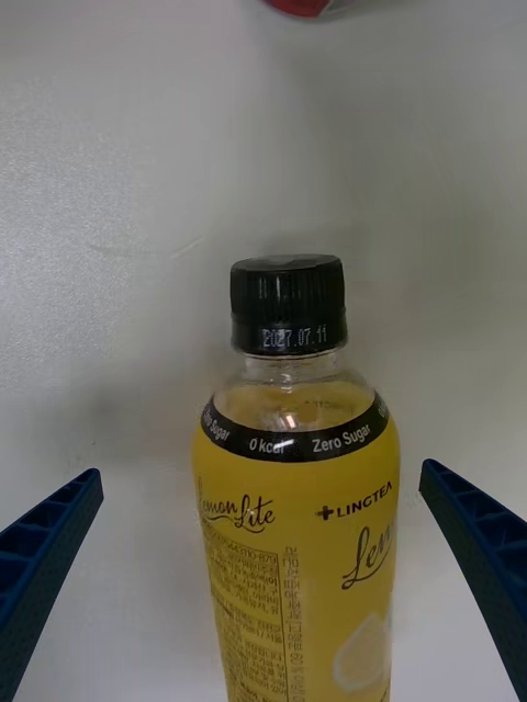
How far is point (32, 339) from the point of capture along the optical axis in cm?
13.7

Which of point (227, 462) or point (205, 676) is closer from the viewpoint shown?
point (227, 462)

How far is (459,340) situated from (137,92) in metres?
0.143

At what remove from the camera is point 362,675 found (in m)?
0.130

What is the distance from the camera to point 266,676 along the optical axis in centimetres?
12.8

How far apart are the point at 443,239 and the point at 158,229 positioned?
3.97 inches

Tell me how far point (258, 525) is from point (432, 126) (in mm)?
136

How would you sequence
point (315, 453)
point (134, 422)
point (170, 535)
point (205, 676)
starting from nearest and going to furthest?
1. point (315, 453)
2. point (134, 422)
3. point (170, 535)
4. point (205, 676)

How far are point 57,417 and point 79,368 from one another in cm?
2.0

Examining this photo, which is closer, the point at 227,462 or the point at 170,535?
the point at 227,462

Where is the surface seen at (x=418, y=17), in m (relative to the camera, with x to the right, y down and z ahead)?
(0.048, -0.102, 0.130)

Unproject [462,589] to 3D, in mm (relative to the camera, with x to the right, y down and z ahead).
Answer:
(107, 126, 226)

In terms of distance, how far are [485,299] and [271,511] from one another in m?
0.122

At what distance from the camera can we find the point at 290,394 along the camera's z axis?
11.1 centimetres

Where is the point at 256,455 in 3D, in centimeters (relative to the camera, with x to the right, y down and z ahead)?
(-0.1, 2.5, 10.6)

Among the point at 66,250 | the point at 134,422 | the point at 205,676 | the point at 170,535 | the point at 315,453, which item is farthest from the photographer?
the point at 205,676

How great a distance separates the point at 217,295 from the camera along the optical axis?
0.477 ft

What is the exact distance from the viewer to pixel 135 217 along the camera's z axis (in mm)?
132

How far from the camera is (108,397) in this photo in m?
0.149

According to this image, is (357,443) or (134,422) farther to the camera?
(134,422)

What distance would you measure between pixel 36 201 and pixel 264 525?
111 millimetres

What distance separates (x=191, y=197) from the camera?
5.25 inches

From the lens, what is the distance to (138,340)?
0.475ft
